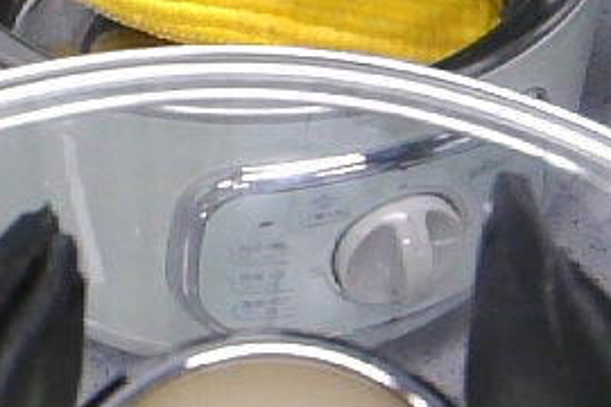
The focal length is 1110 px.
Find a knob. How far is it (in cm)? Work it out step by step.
Pixel: (397, 252)
Opposite edges: (336, 249), (460, 249)
Size in pixels = 460 - 336 = 124 px
Physical size ~ 3.6 cm
Depth = focal length * physical size / size in pixels = 1110 * 3.6 / 124 = 32.2 cm
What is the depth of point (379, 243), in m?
0.304
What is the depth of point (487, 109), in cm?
18.9
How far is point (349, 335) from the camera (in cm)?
33.0
